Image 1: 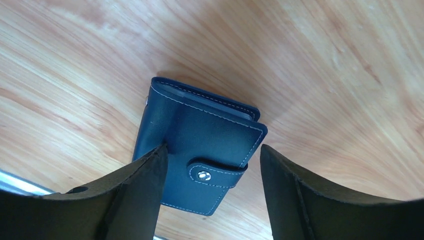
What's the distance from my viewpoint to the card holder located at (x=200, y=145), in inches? Approx. 5.5 in.
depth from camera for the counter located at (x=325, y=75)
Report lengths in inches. Approx. 5.4 in.
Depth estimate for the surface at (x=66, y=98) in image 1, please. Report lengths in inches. Approx. 5.6 in.
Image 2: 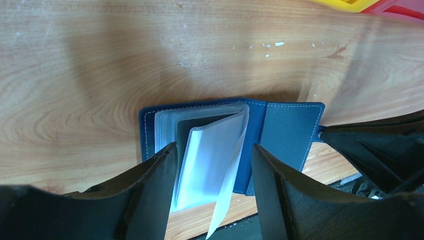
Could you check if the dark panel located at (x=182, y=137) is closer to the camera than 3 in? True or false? False.
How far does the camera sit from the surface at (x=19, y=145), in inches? Approx. 4.9 in.
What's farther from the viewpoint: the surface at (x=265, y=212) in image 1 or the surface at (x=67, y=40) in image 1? The surface at (x=265, y=212) in image 1.
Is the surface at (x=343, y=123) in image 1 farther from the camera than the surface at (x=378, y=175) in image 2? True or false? False.
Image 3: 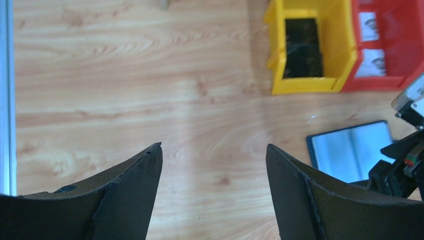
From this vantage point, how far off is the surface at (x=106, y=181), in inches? Approx. 3.2 in.
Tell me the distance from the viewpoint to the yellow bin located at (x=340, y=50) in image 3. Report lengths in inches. Approx. 13.7 in.
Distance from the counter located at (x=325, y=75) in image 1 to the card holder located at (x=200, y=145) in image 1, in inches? Approx. 3.6 in.
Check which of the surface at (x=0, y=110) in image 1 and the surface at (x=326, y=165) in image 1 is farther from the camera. The surface at (x=326, y=165) in image 1.
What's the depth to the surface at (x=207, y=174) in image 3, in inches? Approx. 14.6 in.
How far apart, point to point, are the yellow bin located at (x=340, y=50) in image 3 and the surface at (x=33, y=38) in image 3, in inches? Approx. 20.8 in.
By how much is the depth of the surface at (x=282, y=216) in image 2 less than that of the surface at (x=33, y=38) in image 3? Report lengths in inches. 11.7 in.
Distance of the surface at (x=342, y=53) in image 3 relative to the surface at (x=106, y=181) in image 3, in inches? Approx. 15.1 in.
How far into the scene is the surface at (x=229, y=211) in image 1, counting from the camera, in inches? Approx. 8.5 in.
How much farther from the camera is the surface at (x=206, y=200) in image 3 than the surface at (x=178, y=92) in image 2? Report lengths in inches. 8.5 in.
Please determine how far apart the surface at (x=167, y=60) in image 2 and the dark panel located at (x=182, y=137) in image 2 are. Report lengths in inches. Approx. 2.1 in.
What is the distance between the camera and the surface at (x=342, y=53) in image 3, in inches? Approx. 13.6 in.
